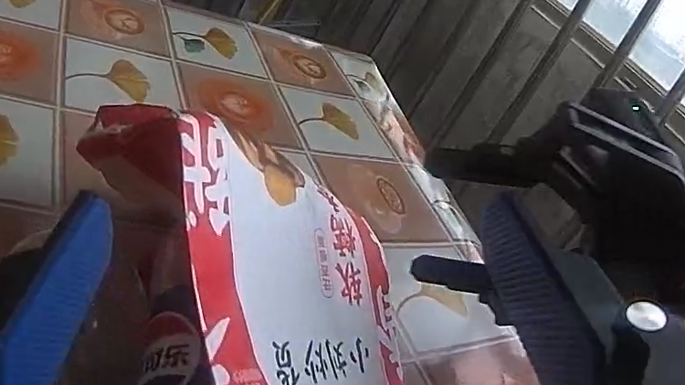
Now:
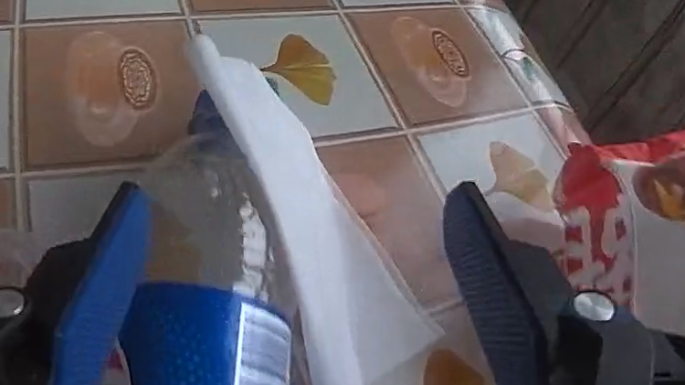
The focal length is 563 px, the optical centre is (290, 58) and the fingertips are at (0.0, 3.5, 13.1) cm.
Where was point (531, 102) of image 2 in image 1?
[452, 239]
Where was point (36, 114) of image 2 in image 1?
[73, 176]
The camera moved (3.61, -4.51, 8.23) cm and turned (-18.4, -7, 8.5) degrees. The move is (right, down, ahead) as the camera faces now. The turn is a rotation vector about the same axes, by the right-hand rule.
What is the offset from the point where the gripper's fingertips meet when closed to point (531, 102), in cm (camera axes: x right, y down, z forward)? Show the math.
Match in image 1: (452, 239)
Lens distortion: too large to triangulate
Estimated depth ≈ 33.9 cm
Right of the camera ≈ 15.5 cm
Down from the camera ≈ 2.9 cm
From the fingertips = (right, down, depth) - fingertips = (15.5, 2.9, 33.9) - (0.0, 3.5, 13.1) = (15.5, -0.6, 20.8) cm
Would the fingertips close on that exact spot? no
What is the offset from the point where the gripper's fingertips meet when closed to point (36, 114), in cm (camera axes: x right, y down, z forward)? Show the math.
Match in image 1: (73, 176)
Lens distortion: significant, but it mostly cancels in the depth
With the camera's turn undone = (73, 176) rotated by (18.4, 7, -8.5) degrees = (158, 17)
Parallax in x = 158 - 36 = 122 px
Pixels from centre = 158 - 290 = -132 px
Depth = (focal length · move right - pixels from centre · move ahead) / parallax = (563 · 3.61 - (-132) · 8.23) / 122 = (2032.43 - (-1086.36)) / 122 = 3118.79 / 122 = 25.6 cm
Right of the camera ≈ -12.5 cm
Down from the camera ≈ 2.8 cm
From the fingertips = (right, down, depth) - fingertips = (-12.5, 2.8, 25.6) - (0.0, 3.5, 13.1) = (-12.5, -0.7, 12.5) cm
Would the fingertips close on that exact spot? no
